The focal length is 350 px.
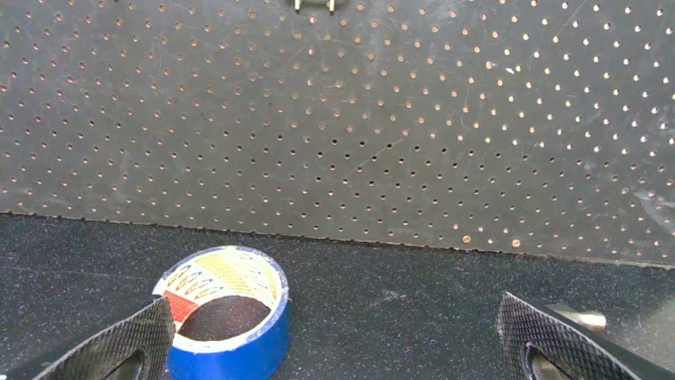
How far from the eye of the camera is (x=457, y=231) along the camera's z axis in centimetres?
34.9

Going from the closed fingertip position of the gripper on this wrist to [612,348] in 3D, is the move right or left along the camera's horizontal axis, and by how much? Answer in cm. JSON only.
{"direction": "right", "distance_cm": 5.3}

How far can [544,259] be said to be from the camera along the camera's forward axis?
354mm

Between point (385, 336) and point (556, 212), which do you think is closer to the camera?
point (385, 336)

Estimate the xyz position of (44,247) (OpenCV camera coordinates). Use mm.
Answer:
(-275, 51, 325)

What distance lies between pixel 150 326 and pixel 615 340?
0.34 meters

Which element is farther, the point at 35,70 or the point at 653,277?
the point at 653,277

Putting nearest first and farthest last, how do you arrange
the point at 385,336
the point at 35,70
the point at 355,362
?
the point at 355,362 → the point at 385,336 → the point at 35,70

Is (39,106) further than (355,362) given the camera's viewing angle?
Yes

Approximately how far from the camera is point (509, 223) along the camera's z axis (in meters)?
0.34

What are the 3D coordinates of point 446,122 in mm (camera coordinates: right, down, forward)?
(101, -63, 311)

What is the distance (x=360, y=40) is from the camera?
0.29 metres

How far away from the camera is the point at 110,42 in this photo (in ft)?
0.98

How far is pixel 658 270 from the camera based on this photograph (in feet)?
1.15

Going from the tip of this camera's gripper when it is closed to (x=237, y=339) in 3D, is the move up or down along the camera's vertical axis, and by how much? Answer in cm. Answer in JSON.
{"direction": "down", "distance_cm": 5.5}

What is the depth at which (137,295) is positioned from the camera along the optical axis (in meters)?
0.28

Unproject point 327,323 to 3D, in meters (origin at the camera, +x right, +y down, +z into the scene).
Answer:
(-0.006, 0.102, 0.272)

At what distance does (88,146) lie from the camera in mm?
333

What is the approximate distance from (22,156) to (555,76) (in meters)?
0.50

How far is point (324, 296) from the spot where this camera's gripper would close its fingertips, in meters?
0.20

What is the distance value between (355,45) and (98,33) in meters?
0.22

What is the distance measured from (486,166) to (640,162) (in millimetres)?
141

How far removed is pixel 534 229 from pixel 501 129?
112mm

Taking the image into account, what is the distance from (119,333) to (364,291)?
247mm

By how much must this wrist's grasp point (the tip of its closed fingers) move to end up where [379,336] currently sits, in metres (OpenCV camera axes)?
(0.034, 0.079, 0.166)

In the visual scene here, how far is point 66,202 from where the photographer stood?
1.167 feet

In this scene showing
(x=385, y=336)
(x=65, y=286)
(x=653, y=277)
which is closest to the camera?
(x=385, y=336)
